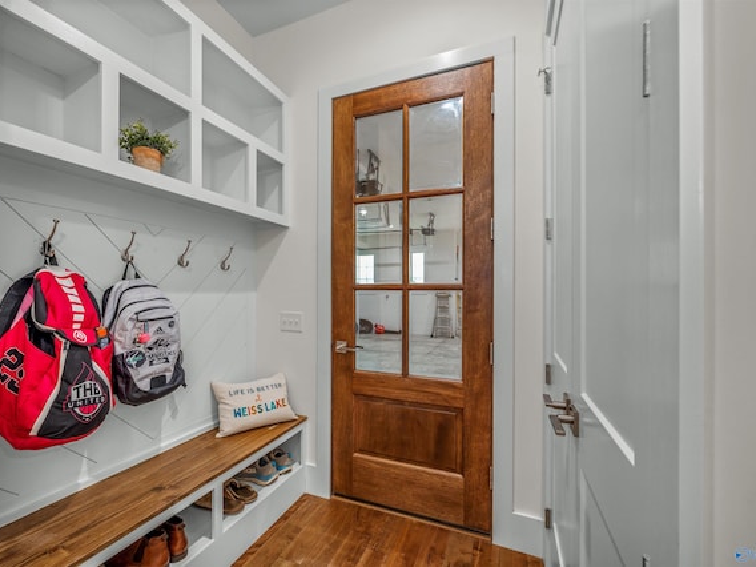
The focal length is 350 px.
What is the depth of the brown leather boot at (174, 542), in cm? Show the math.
Edges: (172, 516), (181, 560)
Actual span ≈ 16.5 cm
Span in the image = √((181 - 172)² + (560 - 516)²) = 45 px
Depth = focal length · actual span / span in the image = 350 · 16.5 / 45 = 128.3 cm
